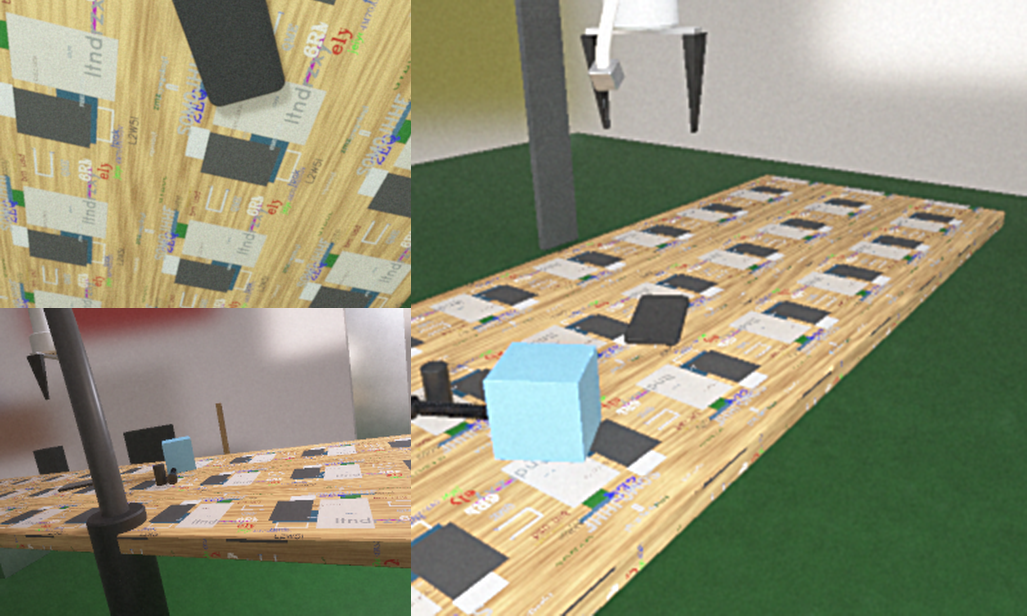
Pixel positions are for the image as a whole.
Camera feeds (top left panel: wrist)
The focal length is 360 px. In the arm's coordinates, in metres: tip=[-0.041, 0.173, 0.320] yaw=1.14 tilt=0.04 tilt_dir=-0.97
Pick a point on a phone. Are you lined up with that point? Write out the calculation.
Phone: at (229, 38)
Spot straight below the gripper: (232, 24)
Offset right in the image: about -0.002 m
Offset up in the image: about -0.011 m
Image right, in the arm's axes = (cos(yaw), sin(yaw)) = (cos(1.14), sin(1.14)) = (0.418, 0.909)
Image up, in the arm's axes = (-sin(yaw), cos(yaw)) = (-0.909, 0.418)
Move = offset right * image right + offset up * image up = -0.002 * (0.418, 0.909) + (-0.011) * (-0.909, 0.418) = (0.009, -0.006) m
New position = tip + move = (-0.041, 0.173) + (0.009, -0.006) = (-0.032, 0.167) m
Length of the move = sqrt(0.009^2 + (-0.006)^2) = 0.011 m
Lined up (within 0.02 m)? 0.011 < 0.02, so yes
